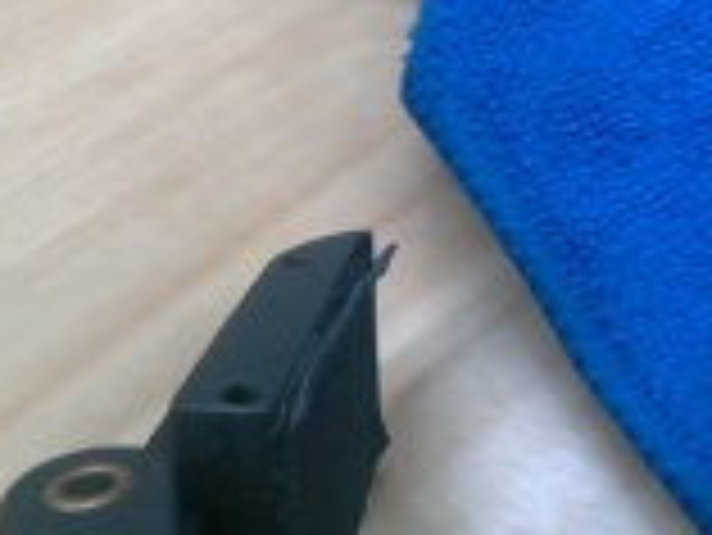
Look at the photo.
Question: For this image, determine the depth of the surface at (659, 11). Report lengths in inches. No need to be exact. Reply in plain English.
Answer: The surface at (659, 11) appears at a camera distance of 4 in.

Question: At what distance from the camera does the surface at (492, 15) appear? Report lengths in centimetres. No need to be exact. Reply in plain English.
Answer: Measured from the camera, the surface at (492, 15) is 10 cm away.

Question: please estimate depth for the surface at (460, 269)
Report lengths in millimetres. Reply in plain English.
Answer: From the viewpoint of this photo, the surface at (460, 269) is 120 mm away.

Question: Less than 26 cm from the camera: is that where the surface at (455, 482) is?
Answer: Yes.

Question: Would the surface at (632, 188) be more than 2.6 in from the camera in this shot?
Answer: Yes.

